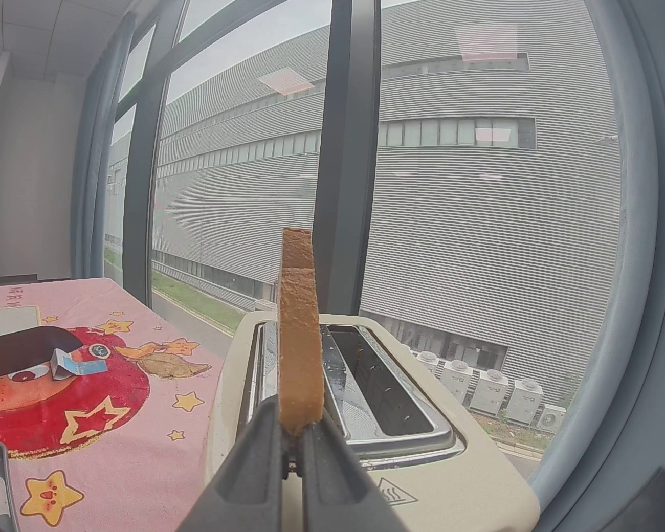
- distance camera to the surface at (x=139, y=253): 136.5 cm.
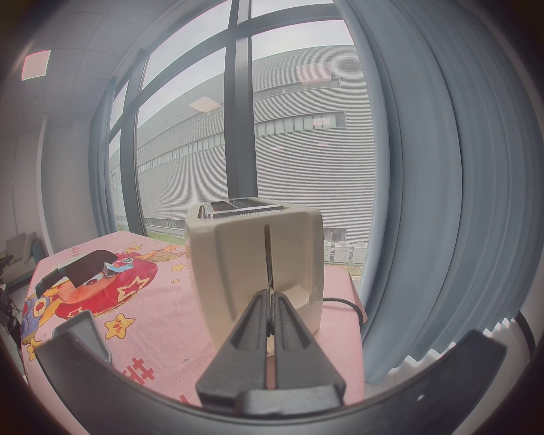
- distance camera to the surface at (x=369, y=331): 45.1 cm.
